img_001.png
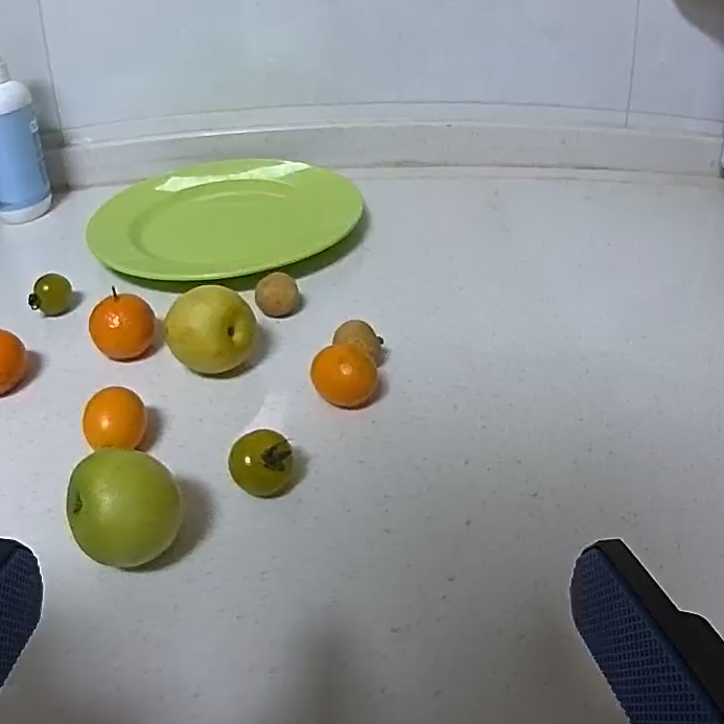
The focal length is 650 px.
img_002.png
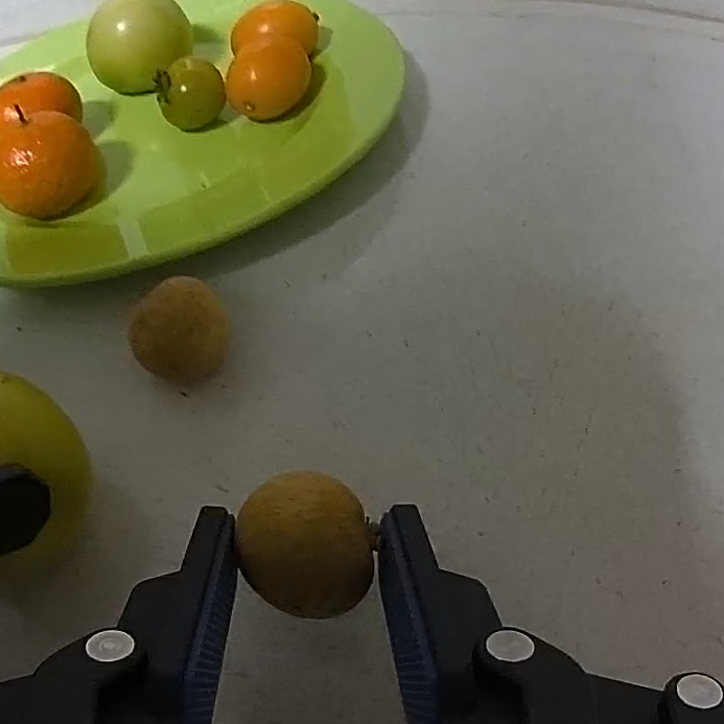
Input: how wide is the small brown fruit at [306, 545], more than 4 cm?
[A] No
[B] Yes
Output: A
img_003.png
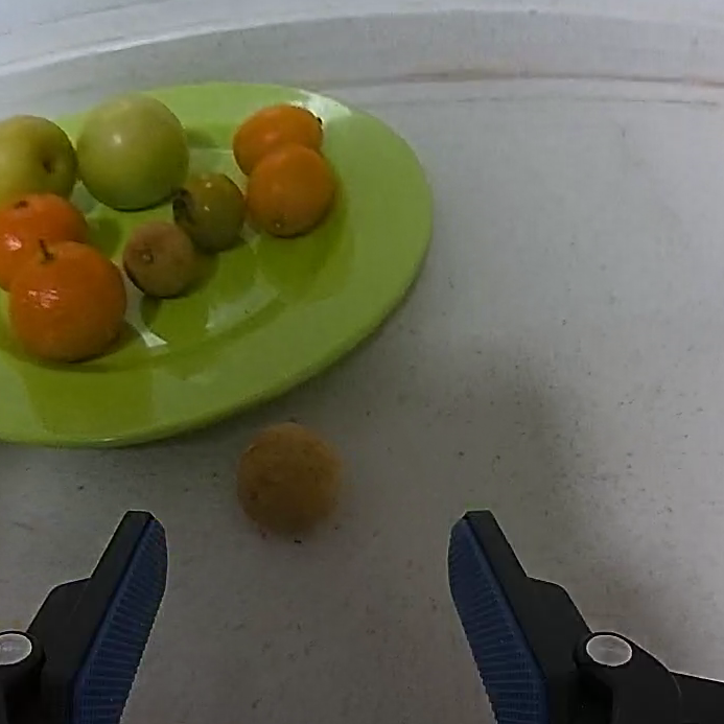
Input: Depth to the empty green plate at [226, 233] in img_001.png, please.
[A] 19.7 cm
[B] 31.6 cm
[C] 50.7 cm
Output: C
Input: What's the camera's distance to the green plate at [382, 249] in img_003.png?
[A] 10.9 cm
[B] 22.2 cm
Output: B
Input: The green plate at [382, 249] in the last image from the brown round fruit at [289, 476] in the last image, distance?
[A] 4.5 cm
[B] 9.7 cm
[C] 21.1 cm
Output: B
